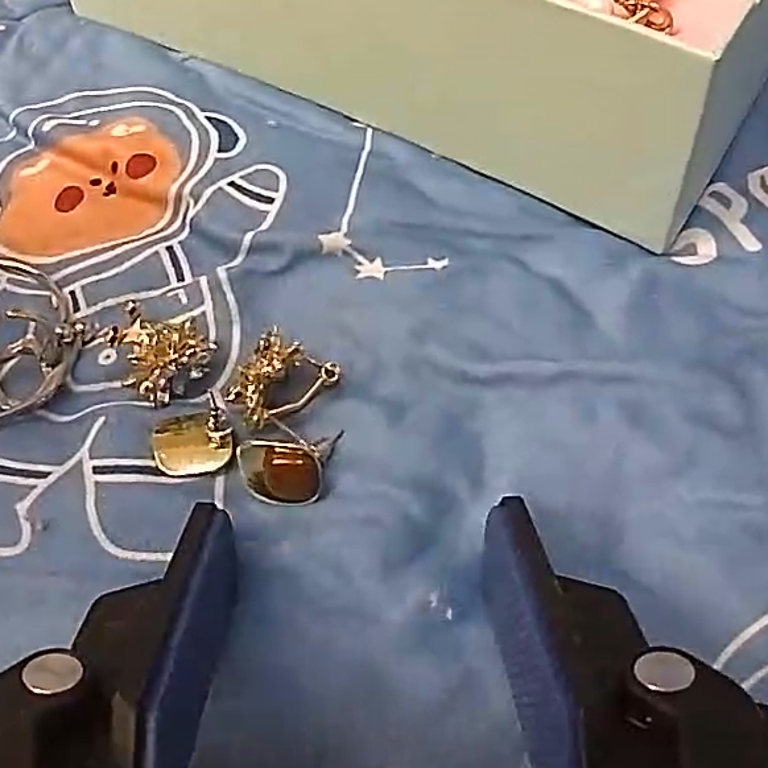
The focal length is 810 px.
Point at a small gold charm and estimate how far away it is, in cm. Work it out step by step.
Location: (192, 444)
Opposite edges: (155, 462), (231, 426)
Size in pixels = sqrt((231 - 155)^2 + (462 - 426)^2) = 84 px
Real size: about 1.4 cm
Depth = focal length * real size / size in pixels = 810 * 1.4 / 84 = 13.5 cm
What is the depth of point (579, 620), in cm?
8.7
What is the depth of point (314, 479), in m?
0.128
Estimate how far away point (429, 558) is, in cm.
12.0
